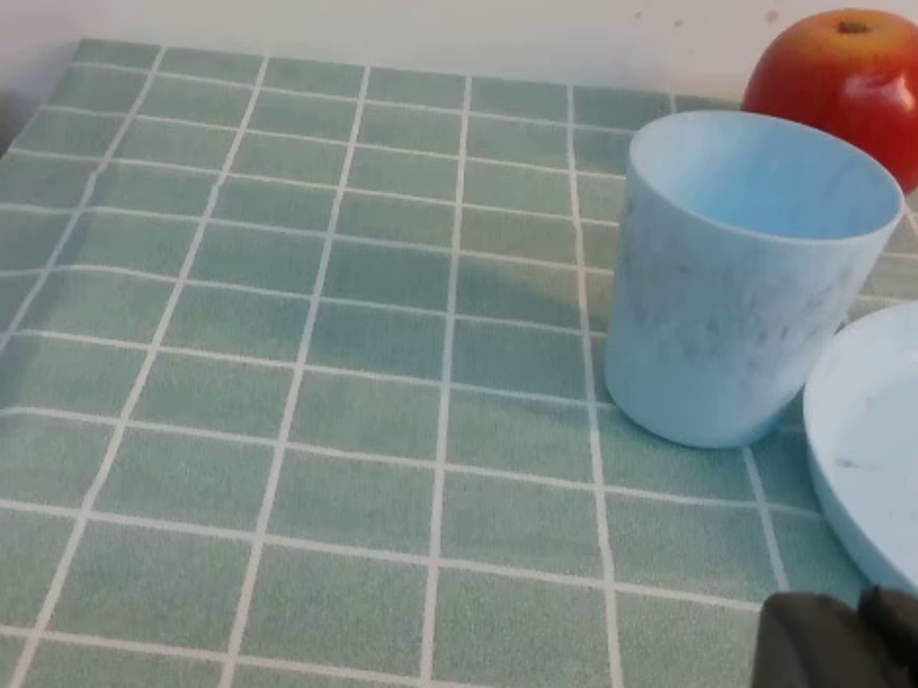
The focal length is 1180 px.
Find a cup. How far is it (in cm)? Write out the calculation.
Location: (698, 332)
Edge pixels: (733, 445), (773, 120)
Span in the image = sqrt((773 - 733)^2 + (445 - 120)^2) = 327 px
Real span ≈ 10.4 cm
Depth = focal length * real span / span in the image = 1180 * 10.4 / 327 = 37.5 cm
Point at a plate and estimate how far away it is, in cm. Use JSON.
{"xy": [911, 394], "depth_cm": 40.8}
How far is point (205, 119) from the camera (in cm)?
54.6
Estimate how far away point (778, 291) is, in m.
0.333
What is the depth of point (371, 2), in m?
0.592
